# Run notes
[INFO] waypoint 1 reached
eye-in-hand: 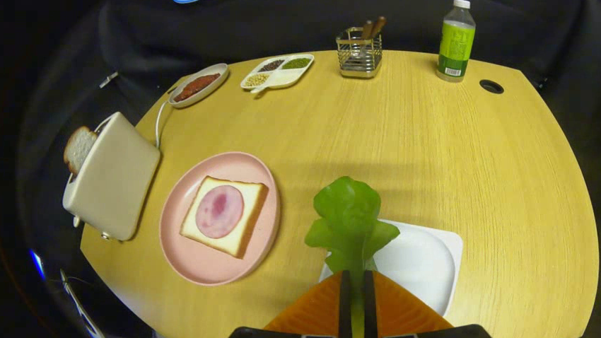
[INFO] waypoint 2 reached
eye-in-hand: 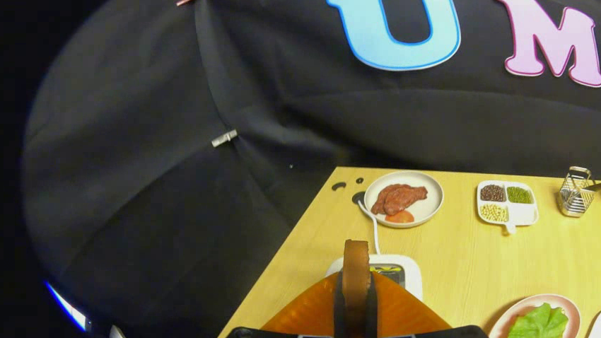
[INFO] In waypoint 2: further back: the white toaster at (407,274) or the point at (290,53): The point at (290,53)
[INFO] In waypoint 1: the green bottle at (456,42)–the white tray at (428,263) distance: 42 centimeters
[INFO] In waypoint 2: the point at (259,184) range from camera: 88 centimeters
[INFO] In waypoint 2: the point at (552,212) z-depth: 28 centimeters
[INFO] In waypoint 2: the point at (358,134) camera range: 69 centimeters
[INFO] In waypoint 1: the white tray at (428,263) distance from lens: 19 centimeters
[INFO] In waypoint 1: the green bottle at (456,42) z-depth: 28 centimeters
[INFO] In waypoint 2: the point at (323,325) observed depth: 8 centimeters
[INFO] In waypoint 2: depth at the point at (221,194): 76 centimeters
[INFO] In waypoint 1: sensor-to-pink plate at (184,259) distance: 27 centimeters
